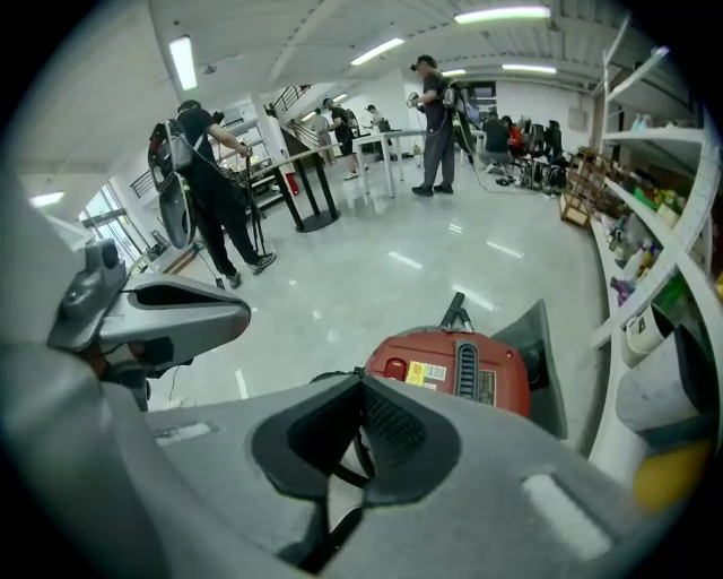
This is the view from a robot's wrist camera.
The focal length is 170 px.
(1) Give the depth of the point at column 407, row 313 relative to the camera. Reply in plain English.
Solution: 0.81 m.
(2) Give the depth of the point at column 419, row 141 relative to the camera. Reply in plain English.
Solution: 3.90 m.
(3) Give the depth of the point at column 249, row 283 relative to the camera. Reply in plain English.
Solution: 1.31 m.
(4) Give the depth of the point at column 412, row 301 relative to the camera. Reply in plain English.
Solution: 0.85 m.
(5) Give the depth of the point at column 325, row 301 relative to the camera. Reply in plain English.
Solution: 0.97 m.
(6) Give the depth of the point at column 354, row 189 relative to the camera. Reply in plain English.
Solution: 2.51 m.
